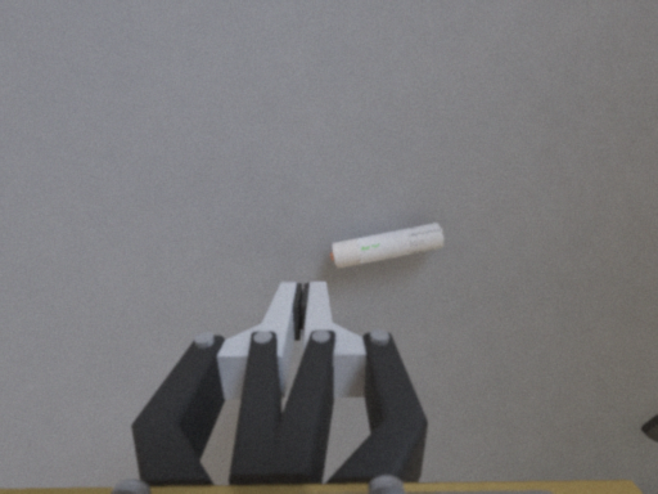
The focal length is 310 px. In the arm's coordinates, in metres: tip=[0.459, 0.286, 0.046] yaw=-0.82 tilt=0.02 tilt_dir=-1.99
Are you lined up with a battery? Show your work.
Battery: at (387, 245)
Spot straight below the gripper: (307, 272)
Gap right in the image ≈ 0.033 m
Gap up in the image ≈ 0.016 m
Image right, in the arm's axes = (cos(yaw), sin(yaw)) = (cos(-0.82), sin(-0.82)) = (0.682, -0.731)
Image up, in the arm's axes = (-sin(yaw), cos(yaw)) = (0.731, 0.682)
Move = gap right × image right + gap up × image up = 0.033 × (0.682, -0.731) + 0.016 × (0.731, 0.682) = (0.034, -0.013) m
Target = tip + move = (0.459, 0.286) + (0.034, -0.013) = (0.493, 0.273) m
Length of the move = √(0.034² + (-0.013)²) = 0.036 m
Lined up (within 0.02 m)? 0.036 ≥ 0.02, so no
